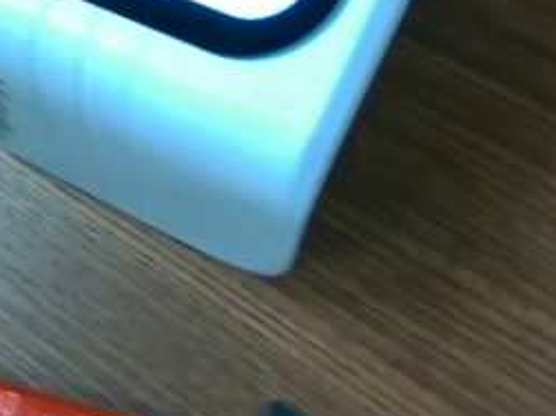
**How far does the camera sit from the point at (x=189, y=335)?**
16.7 centimeters.

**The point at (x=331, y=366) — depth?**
16.6 centimeters.

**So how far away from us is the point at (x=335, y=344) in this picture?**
16.7 centimeters.

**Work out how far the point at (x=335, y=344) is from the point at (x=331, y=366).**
0.5 centimeters.

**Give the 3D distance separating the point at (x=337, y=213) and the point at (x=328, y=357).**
3.2 centimeters.

